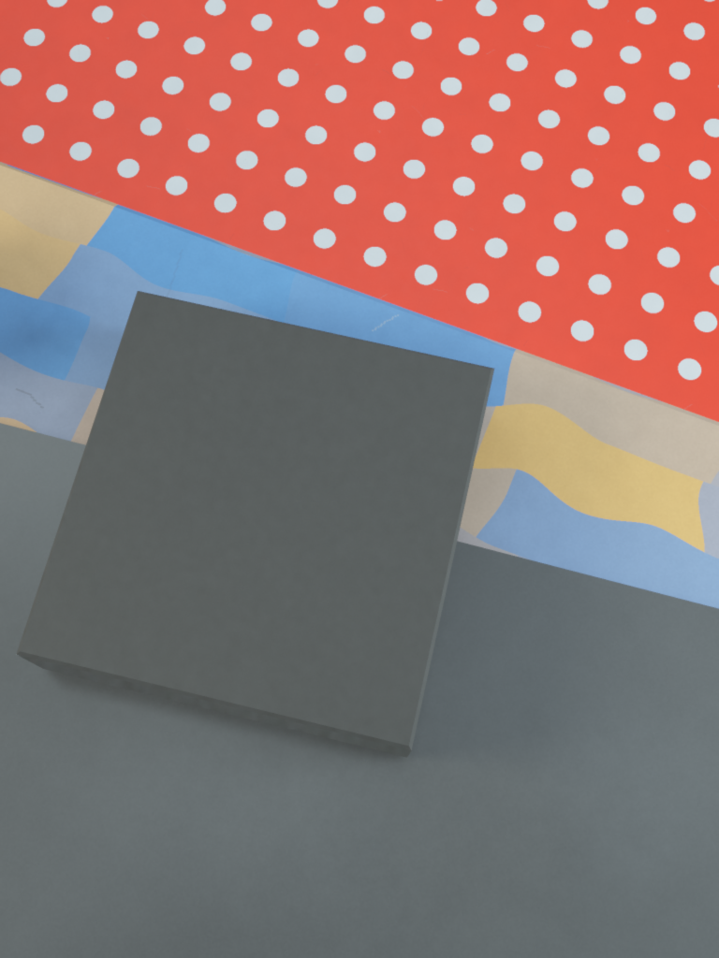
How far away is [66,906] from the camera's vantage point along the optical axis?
25.5 cm

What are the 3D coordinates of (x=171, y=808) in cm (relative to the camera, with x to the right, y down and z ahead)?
(-4.4, 7.8, 26.1)

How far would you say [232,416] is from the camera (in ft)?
0.873

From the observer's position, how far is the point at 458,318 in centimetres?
114.9

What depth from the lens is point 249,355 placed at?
27.1 centimetres

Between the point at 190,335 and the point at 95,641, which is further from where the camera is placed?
the point at 190,335

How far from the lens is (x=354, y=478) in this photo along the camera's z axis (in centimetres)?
26.1

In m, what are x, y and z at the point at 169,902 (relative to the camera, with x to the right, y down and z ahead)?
(-0.044, 0.097, 0.255)

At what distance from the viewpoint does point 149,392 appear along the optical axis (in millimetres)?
268

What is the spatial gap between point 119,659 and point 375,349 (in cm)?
9.5

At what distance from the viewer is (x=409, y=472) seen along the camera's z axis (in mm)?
262

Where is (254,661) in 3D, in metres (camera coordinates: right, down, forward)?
(-0.024, 0.041, 0.248)

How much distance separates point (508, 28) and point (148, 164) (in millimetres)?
438

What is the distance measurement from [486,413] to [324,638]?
0.263 ft

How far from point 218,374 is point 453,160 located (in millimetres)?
1002

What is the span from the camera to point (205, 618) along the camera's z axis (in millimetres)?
251

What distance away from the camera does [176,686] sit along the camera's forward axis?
9.69 inches

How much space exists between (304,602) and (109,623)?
44mm

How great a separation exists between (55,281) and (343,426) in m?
0.098
